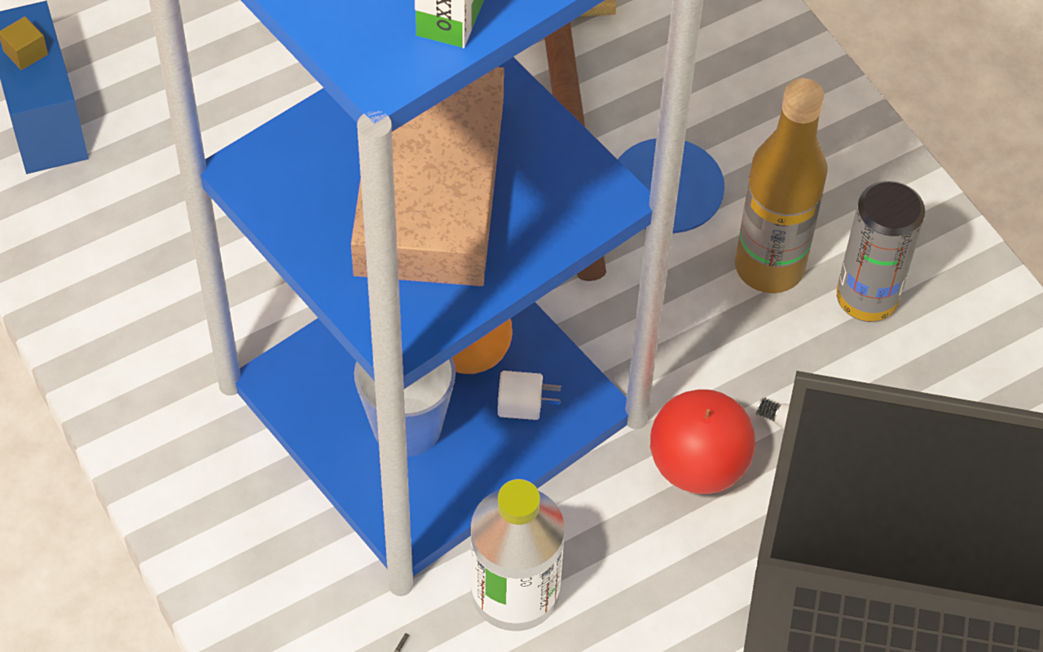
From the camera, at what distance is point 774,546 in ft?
5.729

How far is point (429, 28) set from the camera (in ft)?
4.230

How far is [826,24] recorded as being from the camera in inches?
128.69

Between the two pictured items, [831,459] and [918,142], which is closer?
[831,459]

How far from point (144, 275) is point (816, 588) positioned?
2.013 ft

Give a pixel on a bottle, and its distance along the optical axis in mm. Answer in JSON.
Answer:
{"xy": [517, 557], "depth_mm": 1648}

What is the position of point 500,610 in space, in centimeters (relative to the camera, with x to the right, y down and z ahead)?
(-1.6, 21.3, 171.4)

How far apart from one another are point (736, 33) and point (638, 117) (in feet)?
0.437

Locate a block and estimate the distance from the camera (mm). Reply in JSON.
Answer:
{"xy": [23, 43], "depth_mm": 1895}

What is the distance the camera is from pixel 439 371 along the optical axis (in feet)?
5.835

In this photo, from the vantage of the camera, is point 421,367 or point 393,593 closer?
point 421,367

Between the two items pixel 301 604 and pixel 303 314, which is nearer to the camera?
pixel 301 604

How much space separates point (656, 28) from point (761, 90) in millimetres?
114

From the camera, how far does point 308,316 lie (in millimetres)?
1889

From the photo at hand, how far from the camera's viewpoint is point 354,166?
1600 mm

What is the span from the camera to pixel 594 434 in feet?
5.955

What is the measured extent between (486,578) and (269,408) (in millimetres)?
254

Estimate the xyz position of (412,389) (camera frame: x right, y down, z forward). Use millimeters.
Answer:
(-87, 50, 1816)

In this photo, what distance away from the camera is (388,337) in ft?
4.715
